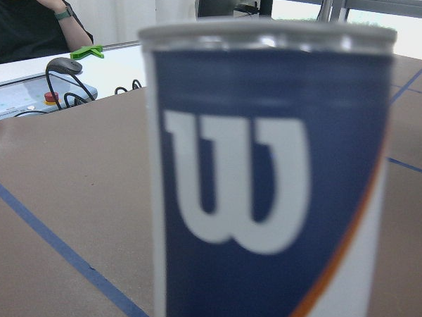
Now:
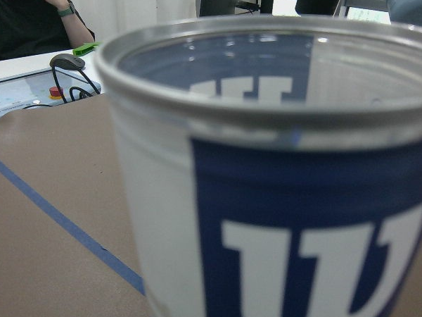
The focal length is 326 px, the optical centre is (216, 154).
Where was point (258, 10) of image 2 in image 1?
[257, 13]
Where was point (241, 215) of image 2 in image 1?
moved
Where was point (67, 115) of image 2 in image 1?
[61, 123]
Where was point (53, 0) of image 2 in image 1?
[49, 3]
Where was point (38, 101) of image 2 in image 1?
[32, 107]
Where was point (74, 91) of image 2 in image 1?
[68, 97]
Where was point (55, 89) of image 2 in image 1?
[50, 94]
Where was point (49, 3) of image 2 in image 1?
[45, 7]
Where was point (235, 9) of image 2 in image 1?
[234, 12]
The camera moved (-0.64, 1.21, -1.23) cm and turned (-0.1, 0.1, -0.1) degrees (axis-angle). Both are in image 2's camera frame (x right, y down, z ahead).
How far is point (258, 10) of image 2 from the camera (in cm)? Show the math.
Match in image 1: (257, 13)
Lens distortion: small
Without the rotation = (257, 13) rotated by (0.1, -0.1, 0.1) degrees = (257, 12)
Disparity in y = 12 − 10 = 2 px, too small to triangulate
Depth by eye ≈ 115.0 cm
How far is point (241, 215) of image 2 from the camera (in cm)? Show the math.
Match in image 1: it moved, so can't triangulate
Depth by eye ≈ 10.6 cm
